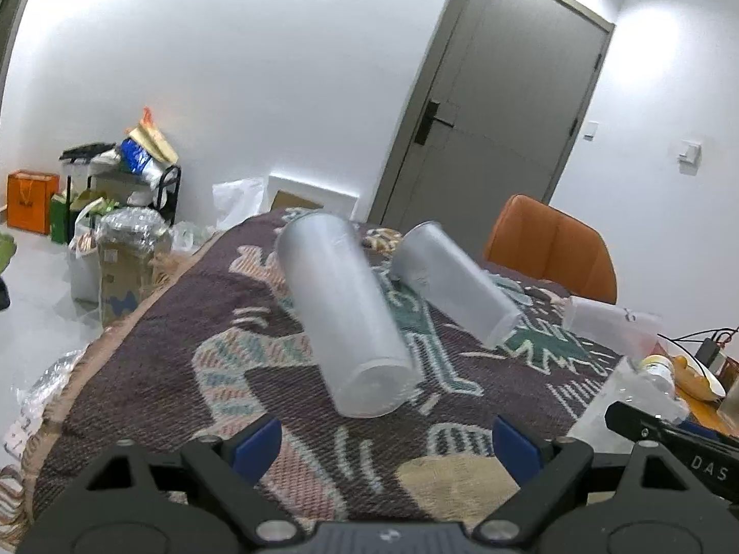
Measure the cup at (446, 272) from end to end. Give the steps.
Actual span ~ 15.5 cm
Edges: (402, 239), (514, 325)
Apparent span = sqrt((514 - 402)**2 + (325 - 239)**2) = 141 px
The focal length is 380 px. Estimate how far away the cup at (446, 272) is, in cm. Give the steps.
Depth = focal length * actual span / apparent span = 380 * 15.5 / 141 = 41.8 cm
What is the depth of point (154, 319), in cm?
25.8
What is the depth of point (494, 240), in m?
0.877
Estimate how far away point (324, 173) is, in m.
1.684
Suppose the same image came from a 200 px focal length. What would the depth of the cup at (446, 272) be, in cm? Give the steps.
Depth = focal length * actual span / apparent span = 200 * 15.5 / 141 = 22.0 cm
